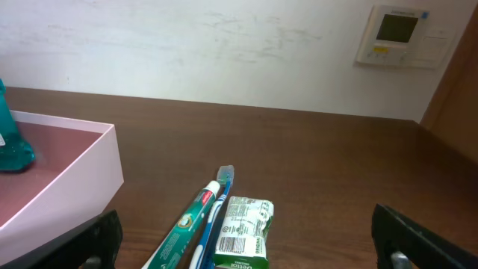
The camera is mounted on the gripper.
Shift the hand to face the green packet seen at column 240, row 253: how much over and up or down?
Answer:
Depth aside, aligning with the green packet seen at column 240, row 253 needs a move of 0.003 meters right and 0.130 meters down.
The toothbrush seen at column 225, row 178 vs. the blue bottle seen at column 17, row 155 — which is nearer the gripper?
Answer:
The fingertips lie closer to one of the toothbrush seen at column 225, row 178 and the blue bottle seen at column 17, row 155: the toothbrush.
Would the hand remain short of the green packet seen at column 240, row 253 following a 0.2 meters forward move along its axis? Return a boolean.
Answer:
false
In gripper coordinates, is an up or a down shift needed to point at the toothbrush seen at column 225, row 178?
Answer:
To aim directly at the toothbrush seen at column 225, row 178, the end effector must shift, in its own frame, down.
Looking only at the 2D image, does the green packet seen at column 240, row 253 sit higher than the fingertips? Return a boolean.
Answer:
False.
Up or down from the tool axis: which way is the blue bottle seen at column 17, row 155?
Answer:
In the gripper frame, pointing straight at the blue bottle seen at column 17, row 155 requires the gripper to move down.
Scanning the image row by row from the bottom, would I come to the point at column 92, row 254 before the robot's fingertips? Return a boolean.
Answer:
True.
